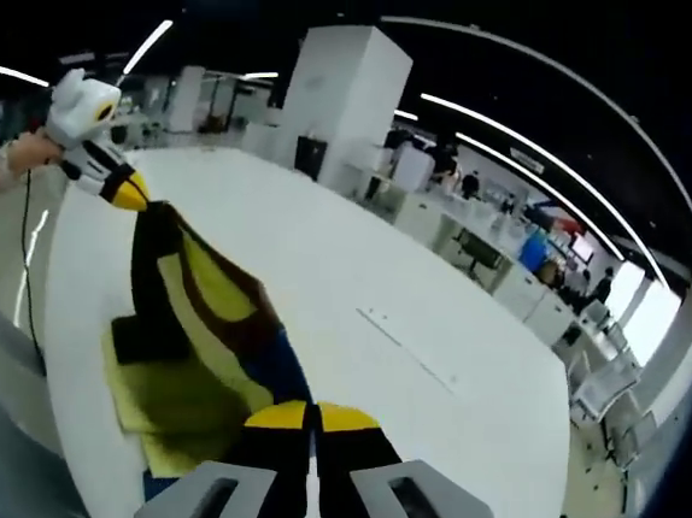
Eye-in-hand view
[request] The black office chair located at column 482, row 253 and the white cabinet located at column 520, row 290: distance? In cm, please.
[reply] About 106.0 centimeters.
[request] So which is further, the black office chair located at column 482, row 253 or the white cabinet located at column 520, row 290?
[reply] The black office chair.
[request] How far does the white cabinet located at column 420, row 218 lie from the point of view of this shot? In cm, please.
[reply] About 214.4 centimeters.
